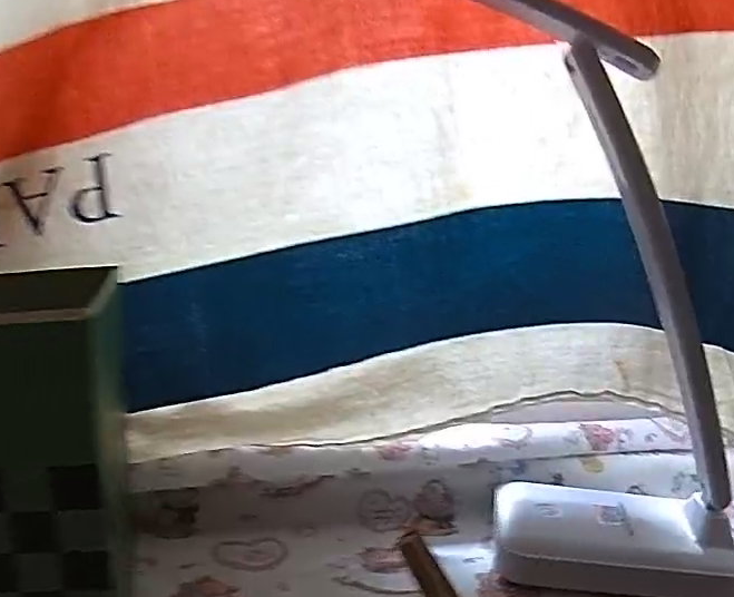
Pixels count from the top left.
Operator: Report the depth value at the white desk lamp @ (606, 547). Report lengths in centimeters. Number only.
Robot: 28.3
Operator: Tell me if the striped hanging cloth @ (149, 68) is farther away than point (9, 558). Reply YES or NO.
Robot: YES
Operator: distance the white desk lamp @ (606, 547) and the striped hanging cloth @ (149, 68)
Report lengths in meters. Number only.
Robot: 0.310
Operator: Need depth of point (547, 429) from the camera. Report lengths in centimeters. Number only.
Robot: 38.5
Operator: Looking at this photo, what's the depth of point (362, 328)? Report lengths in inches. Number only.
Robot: 13.2
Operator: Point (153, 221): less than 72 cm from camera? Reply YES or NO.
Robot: YES
